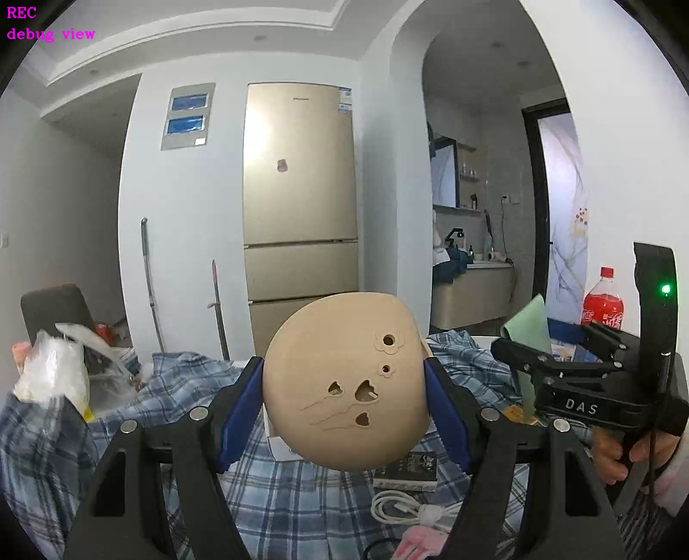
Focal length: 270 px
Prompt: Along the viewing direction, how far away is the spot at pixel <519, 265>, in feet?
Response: 5.9 feet

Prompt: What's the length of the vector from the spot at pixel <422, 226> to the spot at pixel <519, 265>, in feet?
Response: 3.5 feet

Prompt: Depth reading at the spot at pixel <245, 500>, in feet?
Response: 0.6 feet

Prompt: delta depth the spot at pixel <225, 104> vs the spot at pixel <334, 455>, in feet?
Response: 3.9 feet

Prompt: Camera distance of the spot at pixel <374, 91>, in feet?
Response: 4.5 feet

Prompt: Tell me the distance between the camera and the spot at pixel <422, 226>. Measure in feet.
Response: 4.6 feet

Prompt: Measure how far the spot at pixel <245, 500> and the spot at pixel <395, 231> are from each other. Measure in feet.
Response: 4.5 feet

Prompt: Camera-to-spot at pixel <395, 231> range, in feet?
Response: 4.5 feet

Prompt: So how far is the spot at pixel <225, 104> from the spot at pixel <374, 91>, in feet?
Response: 3.2 feet

